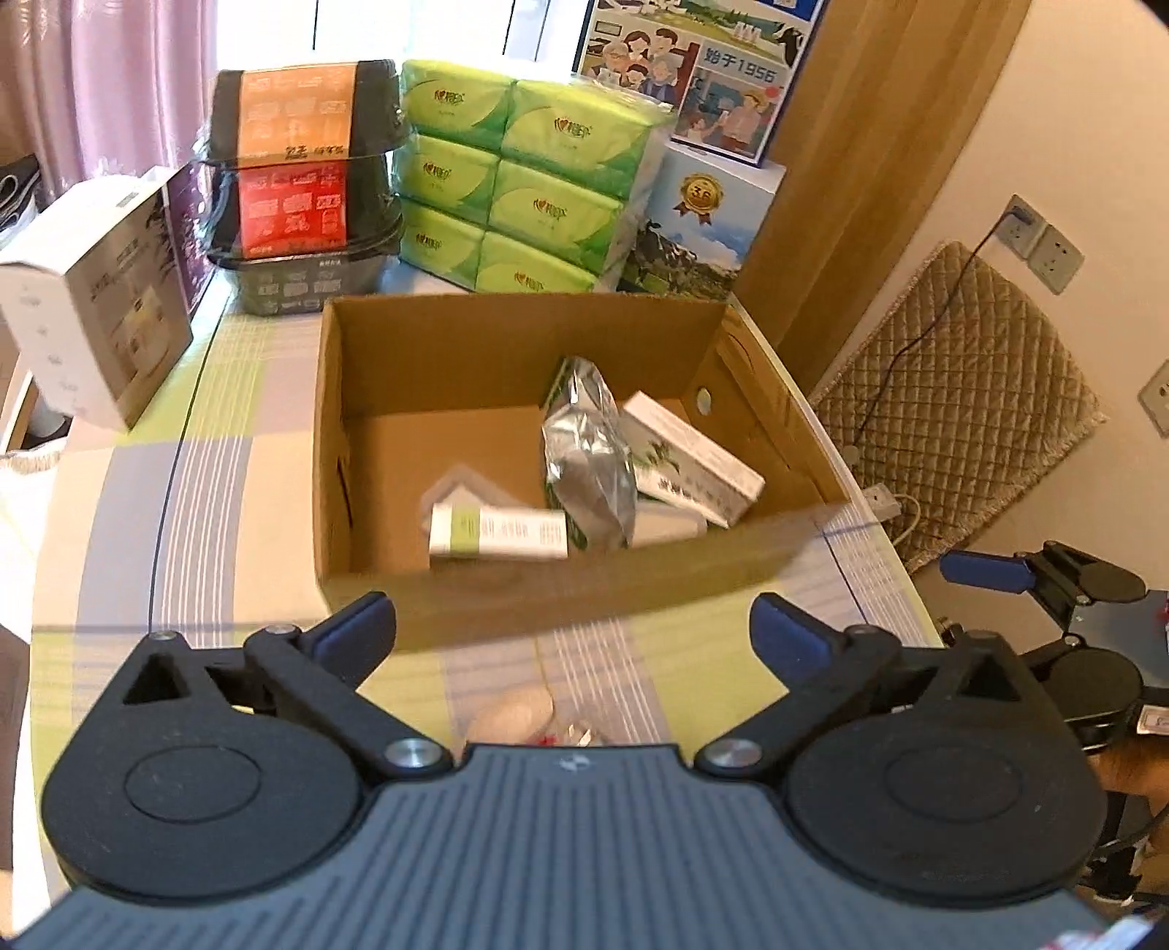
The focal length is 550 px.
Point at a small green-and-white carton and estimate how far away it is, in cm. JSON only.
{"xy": [501, 532], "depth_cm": 27.5}
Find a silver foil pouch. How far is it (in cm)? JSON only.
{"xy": [589, 457], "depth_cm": 38.7}
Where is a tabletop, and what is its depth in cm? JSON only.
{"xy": [110, 527], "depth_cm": 32.0}
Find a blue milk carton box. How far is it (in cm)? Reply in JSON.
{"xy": [695, 227], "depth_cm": 54.4}
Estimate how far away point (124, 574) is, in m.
0.305
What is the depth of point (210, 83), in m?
0.825
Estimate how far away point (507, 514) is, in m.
0.282
